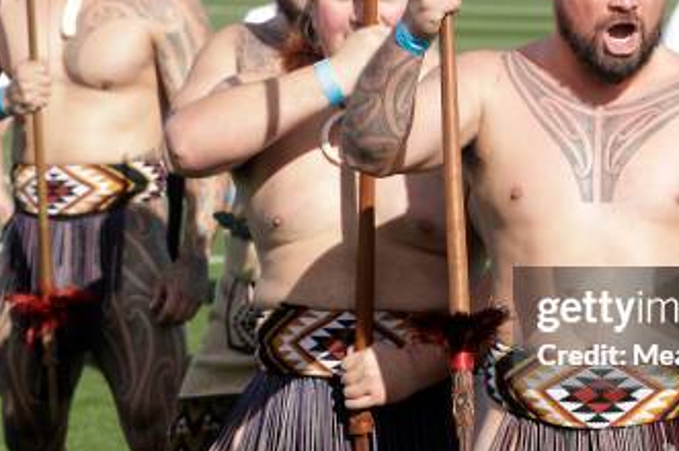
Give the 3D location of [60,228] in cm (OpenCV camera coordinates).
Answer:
(-89, 1, 769)

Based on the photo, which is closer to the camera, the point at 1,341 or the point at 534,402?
the point at 534,402

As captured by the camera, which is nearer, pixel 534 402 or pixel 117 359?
pixel 534 402

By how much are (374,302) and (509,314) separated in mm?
521

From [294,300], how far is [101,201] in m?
2.09

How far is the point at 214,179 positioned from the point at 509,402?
2414mm

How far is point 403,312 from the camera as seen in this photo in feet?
18.4

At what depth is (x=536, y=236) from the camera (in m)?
5.13

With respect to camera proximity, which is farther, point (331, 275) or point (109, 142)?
point (109, 142)

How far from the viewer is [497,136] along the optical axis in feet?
17.1

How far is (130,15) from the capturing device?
780 cm

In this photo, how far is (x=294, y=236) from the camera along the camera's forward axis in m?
5.82

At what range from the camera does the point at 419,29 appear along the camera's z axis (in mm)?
4902

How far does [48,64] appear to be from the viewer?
768 cm

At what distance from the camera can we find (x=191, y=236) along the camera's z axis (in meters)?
7.35

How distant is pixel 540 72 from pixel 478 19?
3598 cm

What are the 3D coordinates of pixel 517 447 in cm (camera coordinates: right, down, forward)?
(38, 48, 515)

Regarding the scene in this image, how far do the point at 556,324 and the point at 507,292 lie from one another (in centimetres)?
15

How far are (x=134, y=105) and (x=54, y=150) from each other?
30cm

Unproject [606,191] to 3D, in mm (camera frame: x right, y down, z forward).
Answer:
(572, -72, 5135)

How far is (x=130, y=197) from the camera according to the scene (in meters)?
7.76
